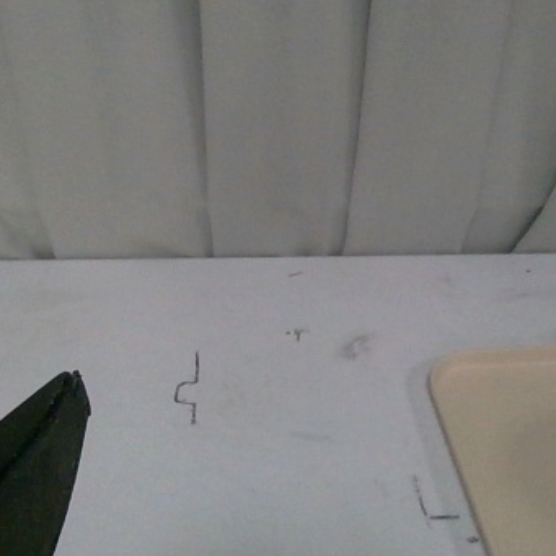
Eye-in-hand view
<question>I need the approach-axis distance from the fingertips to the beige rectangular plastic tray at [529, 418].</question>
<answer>24 cm</answer>
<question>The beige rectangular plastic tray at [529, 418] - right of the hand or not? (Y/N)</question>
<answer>Y</answer>
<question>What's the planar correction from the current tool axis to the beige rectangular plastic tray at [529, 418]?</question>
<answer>right 16 cm, then down 25 cm</answer>
